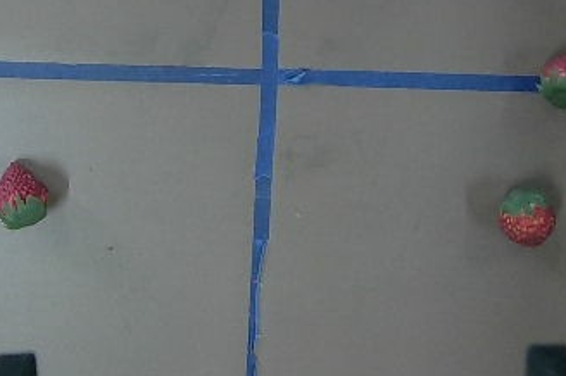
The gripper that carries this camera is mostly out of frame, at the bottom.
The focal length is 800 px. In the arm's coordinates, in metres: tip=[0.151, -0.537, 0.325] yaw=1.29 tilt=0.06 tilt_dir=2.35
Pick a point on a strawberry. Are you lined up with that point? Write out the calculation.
Strawberry: pixel (19, 194)
Where the gripper would land: (227, 146)
Offset right in the picture ~ -0.120 m
Offset up in the picture ~ -0.020 m
Picture right, in the arm's axes = (cos(yaw), sin(yaw)) = (cos(1.29), sin(1.29)) = (0.277, 0.961)
Picture up, in the arm's axes = (-sin(yaw), cos(yaw)) = (-0.961, 0.277)
Move = offset right * picture right + offset up * picture up = -0.120 * (0.277, 0.961) + (-0.020) * (-0.961, 0.277) = (-0.014, -0.121) m
Target = tip + move = (0.151, -0.537) + (-0.014, -0.121) = (0.137, -0.658) m
Length of the move = sqrt((-0.014)**2 + (-0.121)**2) = 0.122 m
Lined up (within 0.02 m)? 0.122 >= 0.02, so no
